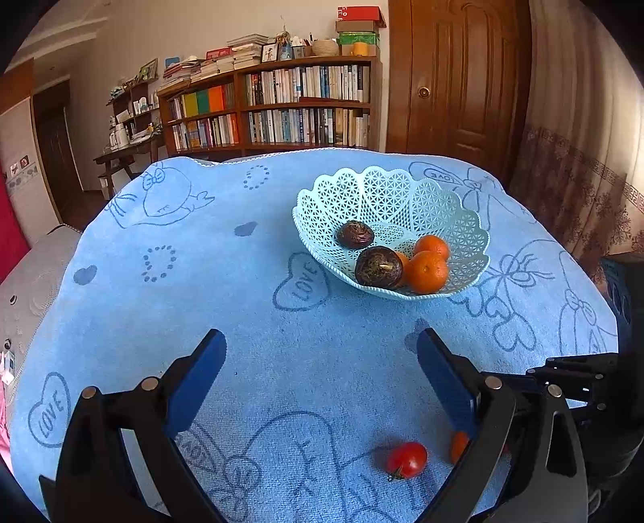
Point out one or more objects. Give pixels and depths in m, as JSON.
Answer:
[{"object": "small tomato", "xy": [407, 460], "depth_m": 0.108}, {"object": "wooden door", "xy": [455, 81], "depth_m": 0.934}, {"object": "bookcase", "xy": [282, 109], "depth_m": 1.244}]

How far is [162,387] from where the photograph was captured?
65 mm

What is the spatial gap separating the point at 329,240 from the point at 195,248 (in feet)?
0.562

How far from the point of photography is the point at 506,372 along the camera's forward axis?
0.161 meters

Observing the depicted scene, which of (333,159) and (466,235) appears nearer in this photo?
(466,235)

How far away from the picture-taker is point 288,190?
403mm

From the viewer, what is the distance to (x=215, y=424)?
142mm

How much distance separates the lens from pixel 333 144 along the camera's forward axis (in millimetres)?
1292

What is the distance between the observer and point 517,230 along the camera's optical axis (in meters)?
0.327

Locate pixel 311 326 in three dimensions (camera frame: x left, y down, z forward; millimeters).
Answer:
(7, 54, 212)

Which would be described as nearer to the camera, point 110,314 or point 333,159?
point 110,314

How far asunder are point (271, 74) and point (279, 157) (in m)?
1.108

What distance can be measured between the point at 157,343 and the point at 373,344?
19.8cm

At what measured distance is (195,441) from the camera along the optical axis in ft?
0.424

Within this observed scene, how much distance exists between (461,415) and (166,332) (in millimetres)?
238

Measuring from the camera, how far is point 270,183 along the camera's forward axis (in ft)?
1.388

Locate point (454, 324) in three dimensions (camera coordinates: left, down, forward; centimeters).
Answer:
(-13.0, 5.8, 20.8)

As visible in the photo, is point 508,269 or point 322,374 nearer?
point 322,374
